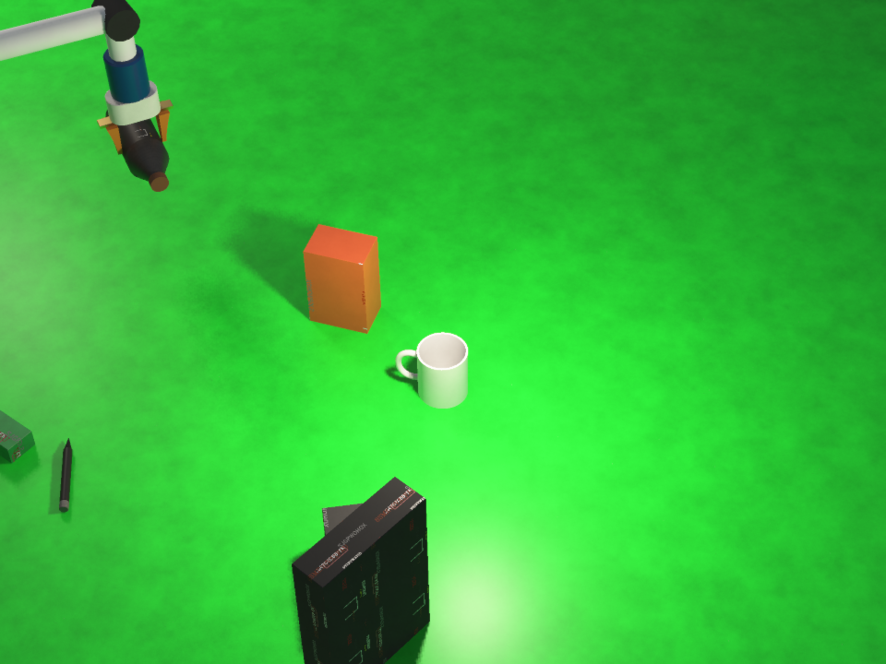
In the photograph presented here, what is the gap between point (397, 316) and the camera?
9.283 feet

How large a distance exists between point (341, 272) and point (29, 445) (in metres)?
0.551

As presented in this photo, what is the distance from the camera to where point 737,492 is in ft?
8.419

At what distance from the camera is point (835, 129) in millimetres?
3147

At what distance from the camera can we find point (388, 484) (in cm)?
222.8

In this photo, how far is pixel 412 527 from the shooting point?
7.290 ft

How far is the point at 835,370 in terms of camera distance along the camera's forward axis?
2.735 metres

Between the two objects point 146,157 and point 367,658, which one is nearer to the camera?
point 367,658

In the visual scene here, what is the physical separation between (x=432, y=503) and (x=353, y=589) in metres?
0.398

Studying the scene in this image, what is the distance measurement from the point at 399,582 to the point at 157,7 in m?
1.606

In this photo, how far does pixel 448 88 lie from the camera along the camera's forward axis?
3246 mm

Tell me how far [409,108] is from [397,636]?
3.915 ft

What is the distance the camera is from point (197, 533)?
99.48 inches

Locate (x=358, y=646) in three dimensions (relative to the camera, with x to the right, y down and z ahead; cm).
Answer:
(-11.2, 41.9, 227.7)

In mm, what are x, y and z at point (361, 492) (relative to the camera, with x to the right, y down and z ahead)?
(-123, 241, 2576)

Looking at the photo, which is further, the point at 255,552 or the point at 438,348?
the point at 438,348

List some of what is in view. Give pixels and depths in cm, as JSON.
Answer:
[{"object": "mug", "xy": [439, 370], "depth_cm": 262.5}, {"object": "bottle", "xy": [145, 153], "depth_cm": 274.4}]

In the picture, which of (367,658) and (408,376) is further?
(408,376)
